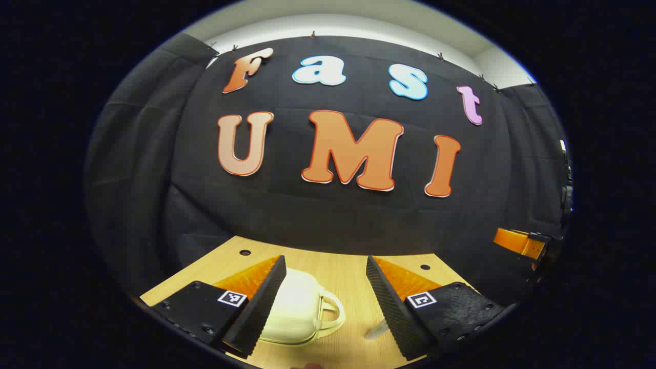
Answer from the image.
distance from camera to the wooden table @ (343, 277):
0.640 metres
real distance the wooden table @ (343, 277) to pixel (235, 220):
0.631 metres
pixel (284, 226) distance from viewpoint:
0.750 metres
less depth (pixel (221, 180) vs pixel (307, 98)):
pixel (307, 98)
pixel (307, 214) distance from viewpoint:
0.721 metres
